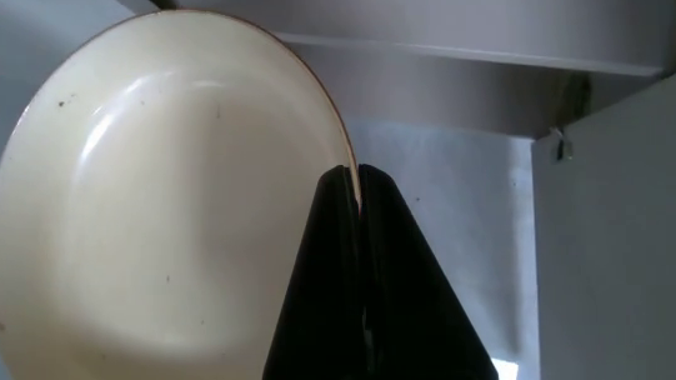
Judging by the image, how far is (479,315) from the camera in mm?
730

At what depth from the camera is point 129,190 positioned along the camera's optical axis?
177 mm

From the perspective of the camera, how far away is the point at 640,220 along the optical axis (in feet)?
1.064

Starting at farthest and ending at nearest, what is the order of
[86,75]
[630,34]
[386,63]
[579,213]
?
[386,63] > [579,213] > [630,34] > [86,75]

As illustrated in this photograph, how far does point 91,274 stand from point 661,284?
0.359 meters

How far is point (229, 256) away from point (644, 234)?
314 mm

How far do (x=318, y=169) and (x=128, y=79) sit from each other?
88 millimetres

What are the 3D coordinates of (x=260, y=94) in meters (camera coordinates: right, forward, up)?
(-0.032, 0.166, 0.039)

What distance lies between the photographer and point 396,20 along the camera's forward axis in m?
0.347

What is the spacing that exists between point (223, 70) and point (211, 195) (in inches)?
2.06

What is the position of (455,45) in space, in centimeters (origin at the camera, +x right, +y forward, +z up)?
(9.6, 34.0, 11.8)

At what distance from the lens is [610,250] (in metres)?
0.371

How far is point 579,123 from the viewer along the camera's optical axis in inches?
16.97

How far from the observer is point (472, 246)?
73.1 centimetres

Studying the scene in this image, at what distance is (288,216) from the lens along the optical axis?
168 mm

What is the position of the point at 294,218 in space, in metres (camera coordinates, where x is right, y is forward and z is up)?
(-0.018, 0.167, -0.011)

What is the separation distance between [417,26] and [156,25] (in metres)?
0.247

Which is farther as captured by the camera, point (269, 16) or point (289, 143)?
point (269, 16)

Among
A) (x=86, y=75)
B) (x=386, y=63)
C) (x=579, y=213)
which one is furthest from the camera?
(x=386, y=63)

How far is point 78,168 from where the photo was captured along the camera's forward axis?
17.3cm

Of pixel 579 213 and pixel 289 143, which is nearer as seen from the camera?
pixel 289 143

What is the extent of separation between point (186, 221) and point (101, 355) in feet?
0.203
